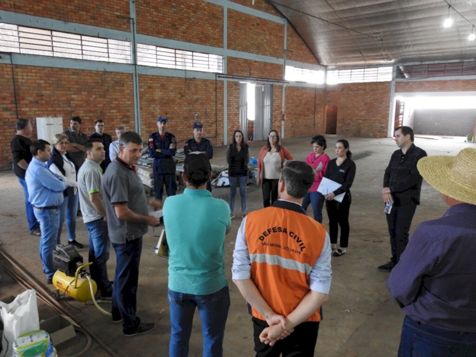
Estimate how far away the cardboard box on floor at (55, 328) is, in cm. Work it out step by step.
Endpoints: (49, 317), (68, 340)
Actual size ≈ 23.2 cm
Size in pixels = sqrt((68 - 49)^2 + (340 - 317)^2) = 30 px
Focal length ≈ 340 px
Distance = focal length * actual size / size in pixels = 340 * 23.2 / 30 = 262.9 cm
